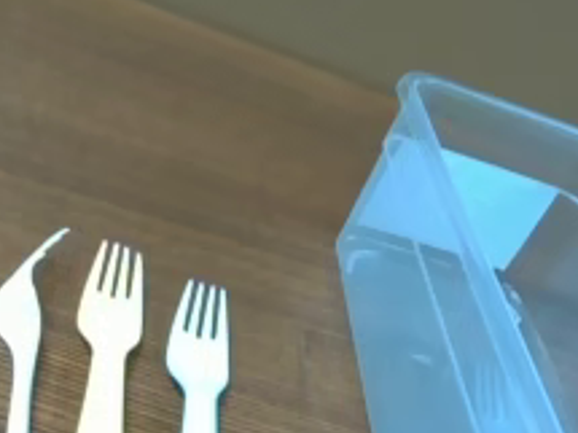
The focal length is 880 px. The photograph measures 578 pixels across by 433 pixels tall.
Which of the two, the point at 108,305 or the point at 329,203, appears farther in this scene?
the point at 329,203

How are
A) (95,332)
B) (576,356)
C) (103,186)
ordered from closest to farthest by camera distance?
1. (95,332)
2. (103,186)
3. (576,356)

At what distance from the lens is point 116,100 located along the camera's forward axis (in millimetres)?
484

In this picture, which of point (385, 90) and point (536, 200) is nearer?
point (536, 200)

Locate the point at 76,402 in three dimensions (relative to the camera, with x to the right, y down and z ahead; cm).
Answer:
(-7.7, 6.6, 31.6)

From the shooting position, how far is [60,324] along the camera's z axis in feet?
1.116

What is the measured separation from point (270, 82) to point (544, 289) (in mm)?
217

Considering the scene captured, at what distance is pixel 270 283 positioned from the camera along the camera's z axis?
418mm

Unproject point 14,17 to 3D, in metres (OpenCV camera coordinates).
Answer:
(-0.167, -0.121, 0.509)

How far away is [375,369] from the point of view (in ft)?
1.260

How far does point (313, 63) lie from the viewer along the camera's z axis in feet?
2.101

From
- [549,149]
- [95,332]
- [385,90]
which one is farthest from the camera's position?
[385,90]

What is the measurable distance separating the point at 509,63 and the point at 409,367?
352 millimetres

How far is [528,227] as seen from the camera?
47.9cm

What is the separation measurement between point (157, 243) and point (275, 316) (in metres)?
0.063

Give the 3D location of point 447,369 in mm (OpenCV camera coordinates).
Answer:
(55, 53, 323)

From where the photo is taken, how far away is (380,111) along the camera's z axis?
2.043 feet

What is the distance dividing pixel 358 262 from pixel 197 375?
0.385 feet

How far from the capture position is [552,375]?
45.8cm

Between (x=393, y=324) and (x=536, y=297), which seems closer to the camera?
(x=393, y=324)

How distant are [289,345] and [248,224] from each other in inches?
3.16

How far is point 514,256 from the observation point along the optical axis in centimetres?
49.3

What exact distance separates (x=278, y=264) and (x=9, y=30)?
217 mm
